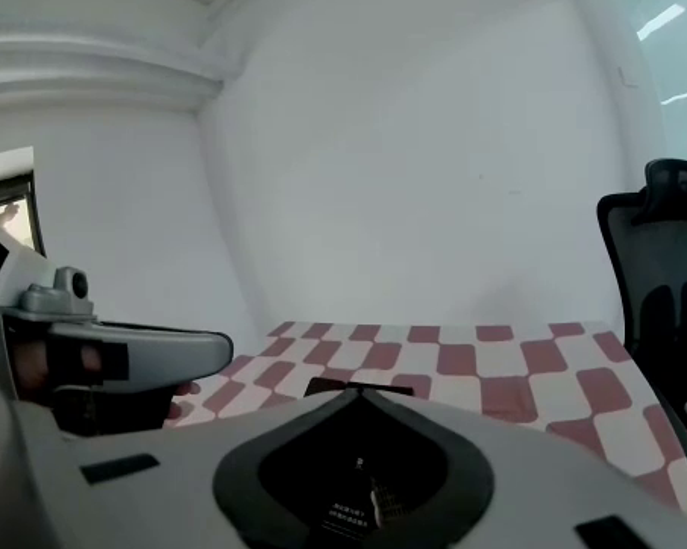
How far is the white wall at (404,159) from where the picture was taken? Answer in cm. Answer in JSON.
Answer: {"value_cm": 87.8}
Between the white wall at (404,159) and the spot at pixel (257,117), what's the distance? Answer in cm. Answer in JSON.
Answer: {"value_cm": 86.5}
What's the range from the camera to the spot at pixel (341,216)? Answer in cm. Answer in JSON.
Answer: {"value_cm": 108.4}
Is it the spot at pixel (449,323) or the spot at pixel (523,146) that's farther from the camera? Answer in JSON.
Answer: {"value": "spot at pixel (449,323)"}
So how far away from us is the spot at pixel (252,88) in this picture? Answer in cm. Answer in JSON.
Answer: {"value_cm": 105.7}
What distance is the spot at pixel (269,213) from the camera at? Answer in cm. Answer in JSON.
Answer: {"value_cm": 127.5}
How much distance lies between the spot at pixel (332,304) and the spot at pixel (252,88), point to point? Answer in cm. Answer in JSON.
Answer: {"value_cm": 131.7}
